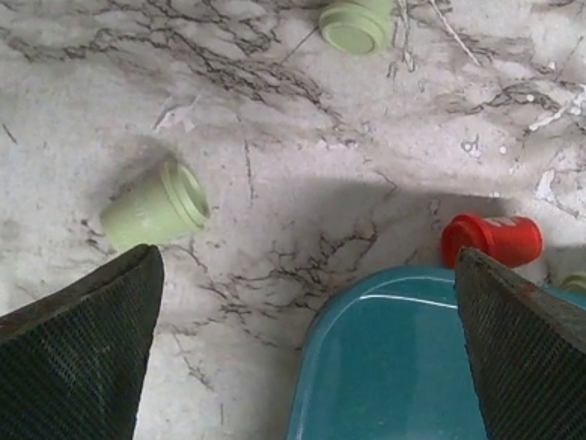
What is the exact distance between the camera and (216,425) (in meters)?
0.296

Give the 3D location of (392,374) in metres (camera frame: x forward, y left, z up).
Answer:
(0.305, -0.051, -0.079)

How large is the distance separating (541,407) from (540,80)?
0.274 meters

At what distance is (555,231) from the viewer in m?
0.322

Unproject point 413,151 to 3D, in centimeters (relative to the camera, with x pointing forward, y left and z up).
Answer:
(31.1, -6.4, 3.7)

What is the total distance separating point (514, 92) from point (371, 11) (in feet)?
0.332

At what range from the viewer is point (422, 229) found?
1.022ft

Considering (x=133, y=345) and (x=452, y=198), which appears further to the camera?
(x=452, y=198)

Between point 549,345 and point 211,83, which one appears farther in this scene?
point 211,83

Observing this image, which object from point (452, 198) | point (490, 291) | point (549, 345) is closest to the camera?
point (549, 345)

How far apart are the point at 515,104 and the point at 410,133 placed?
2.52 inches

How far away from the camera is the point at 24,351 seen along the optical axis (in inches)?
3.41

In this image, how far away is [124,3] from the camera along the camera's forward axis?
292 mm

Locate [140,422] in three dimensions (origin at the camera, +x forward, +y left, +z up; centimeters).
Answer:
(29.1, 7.3, -9.7)

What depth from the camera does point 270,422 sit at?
11.80 inches

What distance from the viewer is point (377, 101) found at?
1.014 ft

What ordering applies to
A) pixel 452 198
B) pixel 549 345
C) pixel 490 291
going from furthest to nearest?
pixel 452 198, pixel 490 291, pixel 549 345

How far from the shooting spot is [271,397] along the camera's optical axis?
11.81 inches

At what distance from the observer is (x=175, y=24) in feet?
0.968

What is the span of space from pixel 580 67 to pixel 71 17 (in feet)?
0.907

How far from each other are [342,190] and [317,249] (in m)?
0.033

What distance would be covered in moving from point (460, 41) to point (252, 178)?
13.7 centimetres

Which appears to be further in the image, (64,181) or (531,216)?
(531,216)
